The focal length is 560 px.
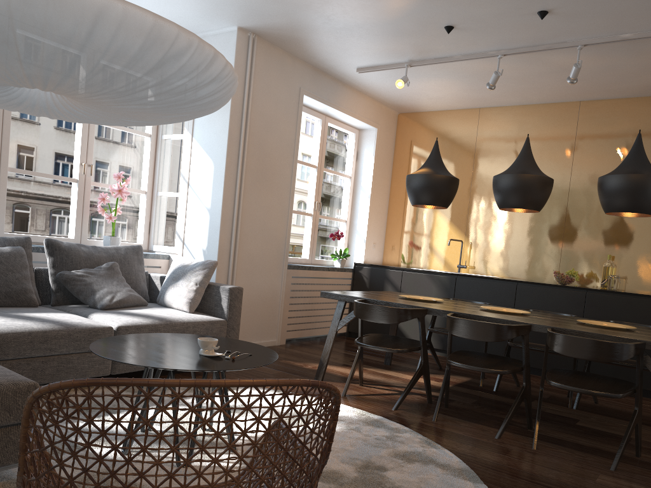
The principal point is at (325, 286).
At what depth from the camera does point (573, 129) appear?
5.85m

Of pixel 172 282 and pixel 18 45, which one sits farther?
pixel 172 282

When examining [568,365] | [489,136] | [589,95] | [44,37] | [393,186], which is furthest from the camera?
[393,186]

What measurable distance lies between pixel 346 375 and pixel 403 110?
3.78 metres

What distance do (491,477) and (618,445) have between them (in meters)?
1.21

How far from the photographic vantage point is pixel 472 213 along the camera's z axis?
6.48 metres

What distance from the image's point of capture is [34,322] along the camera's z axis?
10.4 feet

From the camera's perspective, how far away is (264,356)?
8.58ft

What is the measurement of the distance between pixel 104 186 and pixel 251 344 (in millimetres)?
2831

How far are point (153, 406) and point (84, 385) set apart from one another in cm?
227

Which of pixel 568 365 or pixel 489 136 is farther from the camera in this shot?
pixel 489 136

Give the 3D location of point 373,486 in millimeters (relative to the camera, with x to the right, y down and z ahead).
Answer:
(206, 858, 2408)

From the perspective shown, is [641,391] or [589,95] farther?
[589,95]

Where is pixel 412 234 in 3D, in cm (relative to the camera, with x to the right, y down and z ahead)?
(107, -63, 692)

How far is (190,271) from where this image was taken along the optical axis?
169 inches

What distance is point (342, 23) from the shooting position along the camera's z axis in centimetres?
445

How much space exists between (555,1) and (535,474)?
119 inches

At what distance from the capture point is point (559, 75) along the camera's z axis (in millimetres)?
5122

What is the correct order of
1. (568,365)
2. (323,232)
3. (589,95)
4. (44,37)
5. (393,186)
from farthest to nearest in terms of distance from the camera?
(323,232) > (393,186) > (589,95) > (568,365) > (44,37)

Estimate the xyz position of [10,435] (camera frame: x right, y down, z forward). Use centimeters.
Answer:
(-114, 54, 203)

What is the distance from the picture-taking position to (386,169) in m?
6.97

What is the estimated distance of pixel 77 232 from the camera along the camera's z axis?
15.7 ft

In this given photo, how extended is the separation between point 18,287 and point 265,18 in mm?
2765
